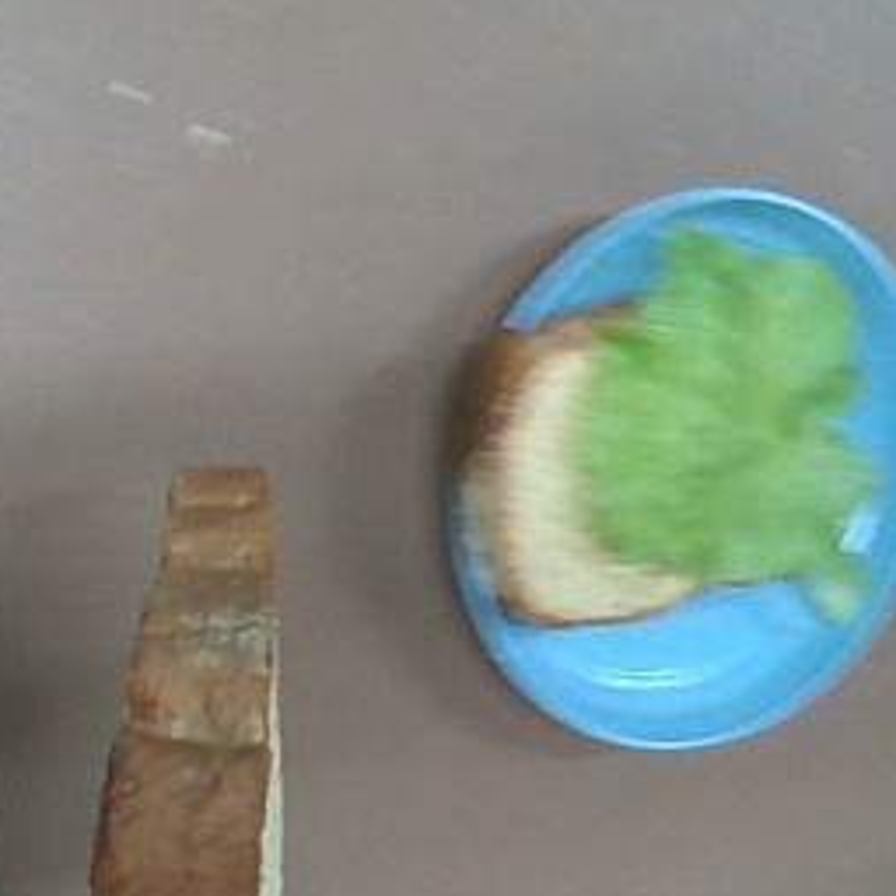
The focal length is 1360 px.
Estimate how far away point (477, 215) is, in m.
0.45
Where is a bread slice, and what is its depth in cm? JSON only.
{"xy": [554, 575], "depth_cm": 45.8}
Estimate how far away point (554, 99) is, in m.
0.45
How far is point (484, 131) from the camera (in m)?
0.45
